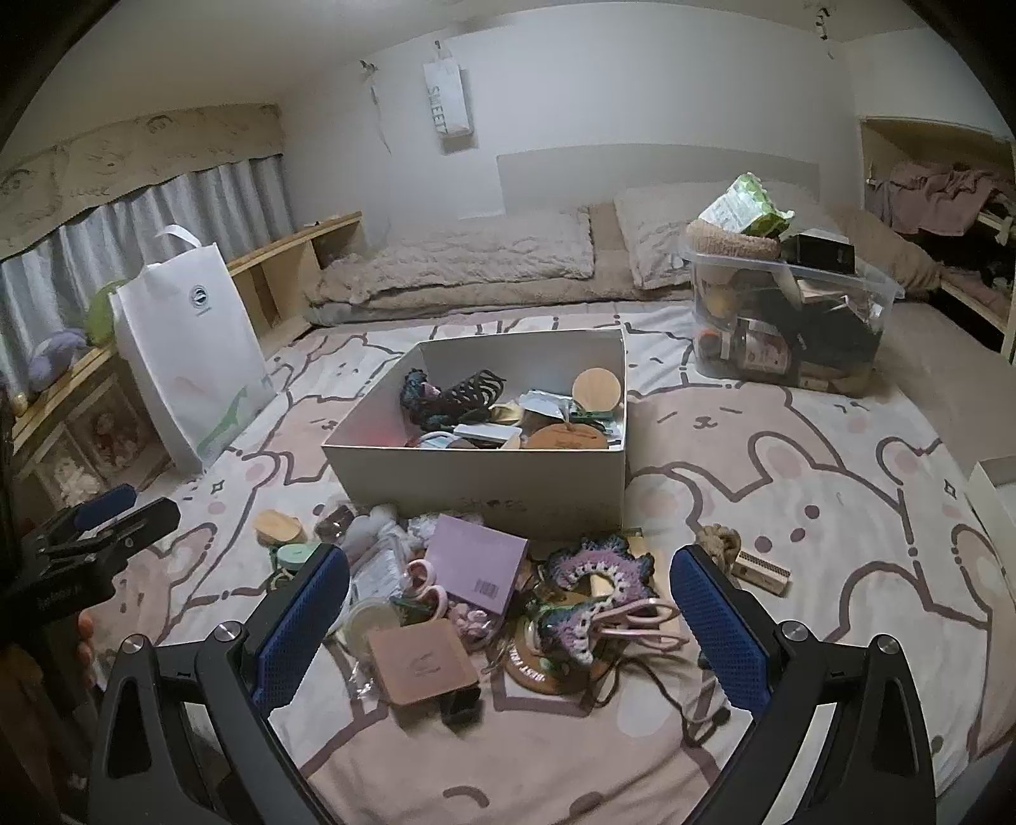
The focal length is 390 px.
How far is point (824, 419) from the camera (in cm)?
43.0
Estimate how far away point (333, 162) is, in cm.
112.4
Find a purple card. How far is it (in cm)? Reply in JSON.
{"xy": [474, 560], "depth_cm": 31.5}
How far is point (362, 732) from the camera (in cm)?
23.1
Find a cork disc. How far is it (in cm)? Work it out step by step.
Pixel: (597, 388)
Endpoints: (572, 389), (620, 389)
Span in pixels = 620 − 572 = 48 px
Physical span ≈ 6.5 cm
Depth = focal length × physical span ÷ span in pixels = 390 × 6.5 ÷ 48 = 52.8 cm
